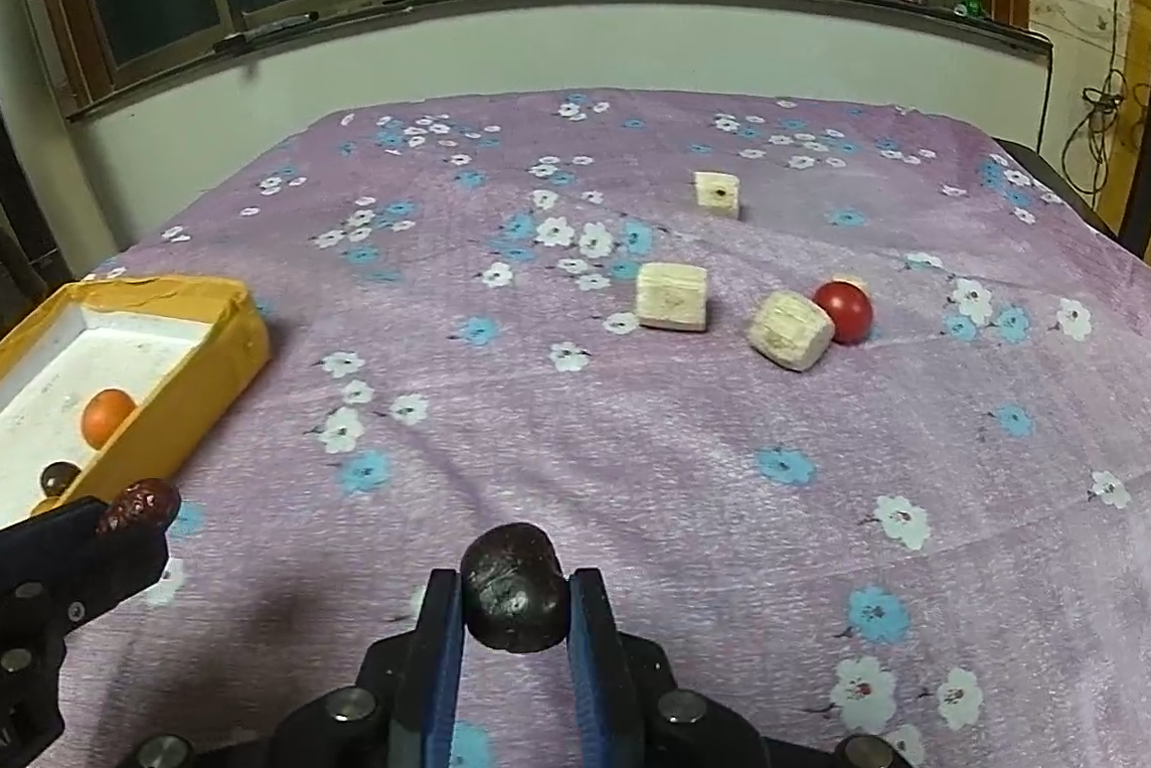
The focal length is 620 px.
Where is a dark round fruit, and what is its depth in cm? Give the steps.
Pixel: (514, 585)
Edges: (463, 591), (567, 585)
Span in pixels = sqrt((567 - 463)**2 + (591 - 585)**2) = 104 px
Real span ~ 1.9 cm
Depth = focal length * real span / span in pixels = 620 * 1.9 / 104 = 11.3 cm
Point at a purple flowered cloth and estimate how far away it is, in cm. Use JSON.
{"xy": [1017, 540], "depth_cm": 16.7}
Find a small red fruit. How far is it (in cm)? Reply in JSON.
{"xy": [838, 298], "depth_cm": 24.5}
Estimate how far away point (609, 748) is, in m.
0.069
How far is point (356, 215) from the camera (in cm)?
43.5
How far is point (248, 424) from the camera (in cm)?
27.5
